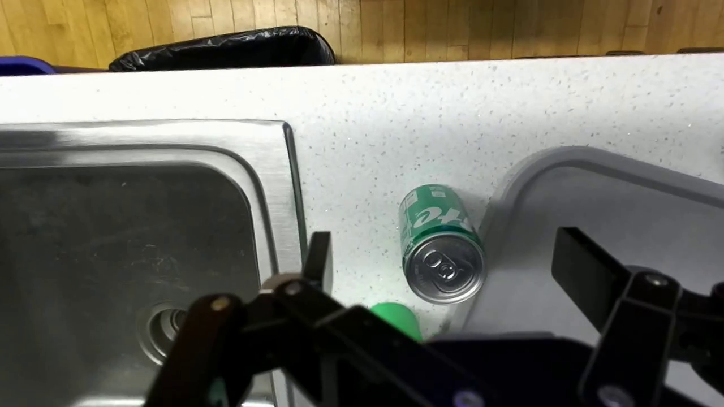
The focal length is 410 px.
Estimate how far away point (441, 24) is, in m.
1.120
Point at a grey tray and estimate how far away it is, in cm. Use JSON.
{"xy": [642, 207], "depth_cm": 35.8}
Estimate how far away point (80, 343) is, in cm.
59.9
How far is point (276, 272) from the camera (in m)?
0.399
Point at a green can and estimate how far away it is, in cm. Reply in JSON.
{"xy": [443, 256], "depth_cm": 27.3}
